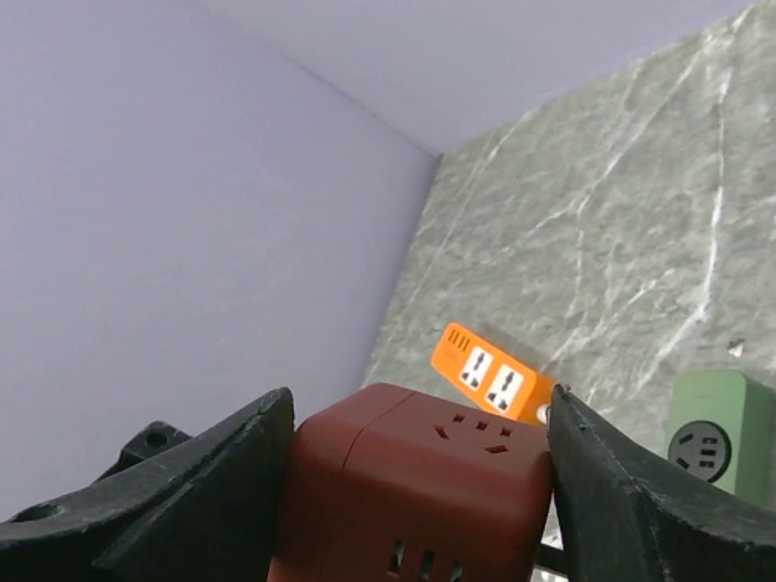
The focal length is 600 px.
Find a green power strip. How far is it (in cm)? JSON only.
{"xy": [723, 412], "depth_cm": 32.3}
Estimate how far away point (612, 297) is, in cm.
46.7
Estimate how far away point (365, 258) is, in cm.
84.6
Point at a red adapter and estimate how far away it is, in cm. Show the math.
Position in the image: (417, 495)
Edges: (280, 511), (529, 577)
Apparent span = √((529 − 280)² + (577 − 511)²) = 258 px
Actual span ≈ 5.5 cm
Depth = focal length × actual span / apparent span = 600 × 5.5 / 258 = 12.8 cm
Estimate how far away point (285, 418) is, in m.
0.139
